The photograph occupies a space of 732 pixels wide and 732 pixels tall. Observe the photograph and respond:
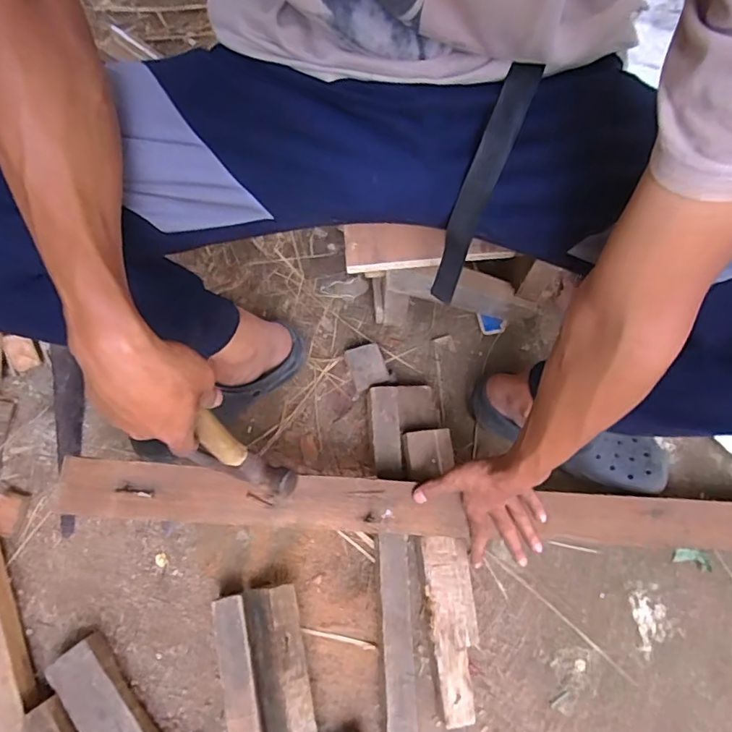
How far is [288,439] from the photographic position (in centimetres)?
77.5

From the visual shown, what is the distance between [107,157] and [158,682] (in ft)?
2.148

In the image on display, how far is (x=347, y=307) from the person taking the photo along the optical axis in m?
0.835

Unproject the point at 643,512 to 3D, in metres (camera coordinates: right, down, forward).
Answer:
(0.362, 0.191, 0.678)

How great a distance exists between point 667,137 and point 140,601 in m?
0.776

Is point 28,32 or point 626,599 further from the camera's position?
point 626,599

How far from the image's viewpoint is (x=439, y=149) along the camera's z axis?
1.420ft

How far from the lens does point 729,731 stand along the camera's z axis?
69.4 centimetres

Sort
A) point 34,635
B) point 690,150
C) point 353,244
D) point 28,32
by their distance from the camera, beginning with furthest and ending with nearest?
point 34,635 → point 353,244 → point 28,32 → point 690,150

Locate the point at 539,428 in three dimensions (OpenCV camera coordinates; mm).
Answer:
(155, 56, 466)

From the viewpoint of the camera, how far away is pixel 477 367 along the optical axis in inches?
31.75

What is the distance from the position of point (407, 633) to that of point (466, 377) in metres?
0.368

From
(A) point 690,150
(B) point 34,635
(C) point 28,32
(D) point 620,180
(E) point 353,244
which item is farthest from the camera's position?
(B) point 34,635

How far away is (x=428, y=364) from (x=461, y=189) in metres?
0.403

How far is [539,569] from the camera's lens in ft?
2.397

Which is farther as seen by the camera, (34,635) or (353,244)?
(34,635)

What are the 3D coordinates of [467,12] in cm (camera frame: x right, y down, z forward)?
(6.0, -20.9, 30.8)

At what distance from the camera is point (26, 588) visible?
709mm

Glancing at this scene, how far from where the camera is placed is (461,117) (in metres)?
0.424

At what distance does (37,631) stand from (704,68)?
892mm

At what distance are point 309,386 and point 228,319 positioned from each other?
0.671 feet

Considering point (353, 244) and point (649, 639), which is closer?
point (353, 244)

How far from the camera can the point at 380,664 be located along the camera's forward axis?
697 mm
